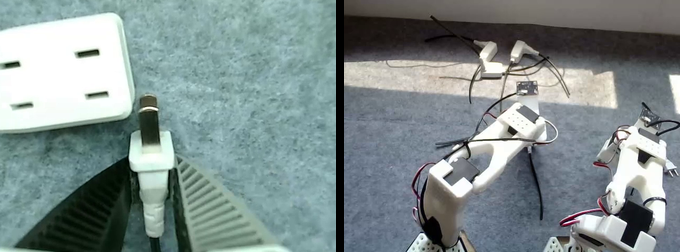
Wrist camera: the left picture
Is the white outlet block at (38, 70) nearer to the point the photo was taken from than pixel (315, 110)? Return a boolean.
True
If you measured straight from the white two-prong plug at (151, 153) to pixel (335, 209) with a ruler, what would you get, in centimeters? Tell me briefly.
Measured in 3D, the distance from the white two-prong plug at (151, 153) to pixel (335, 209) is 9 centimeters.
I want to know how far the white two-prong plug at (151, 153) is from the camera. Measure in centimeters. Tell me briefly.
The white two-prong plug at (151, 153) appears at a camera distance of 11 centimeters.
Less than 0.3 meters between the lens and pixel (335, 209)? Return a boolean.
True
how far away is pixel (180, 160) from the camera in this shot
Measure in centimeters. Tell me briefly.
From the viewpoint of this photo, pixel (180, 160) is 12 centimeters away.
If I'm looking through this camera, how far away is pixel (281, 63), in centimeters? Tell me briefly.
From the lens, pixel (281, 63) is about 12 centimeters away.
